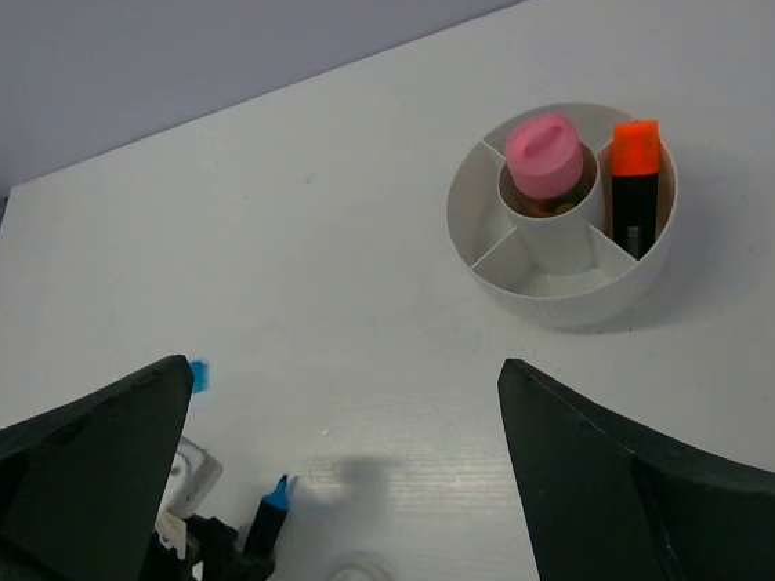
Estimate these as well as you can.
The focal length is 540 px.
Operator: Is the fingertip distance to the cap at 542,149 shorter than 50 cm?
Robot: yes
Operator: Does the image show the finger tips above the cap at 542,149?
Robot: no
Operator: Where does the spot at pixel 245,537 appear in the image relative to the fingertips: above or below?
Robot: below
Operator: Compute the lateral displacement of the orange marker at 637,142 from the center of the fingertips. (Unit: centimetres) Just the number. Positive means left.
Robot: -17.1
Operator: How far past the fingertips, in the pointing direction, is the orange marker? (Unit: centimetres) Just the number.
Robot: 20.3
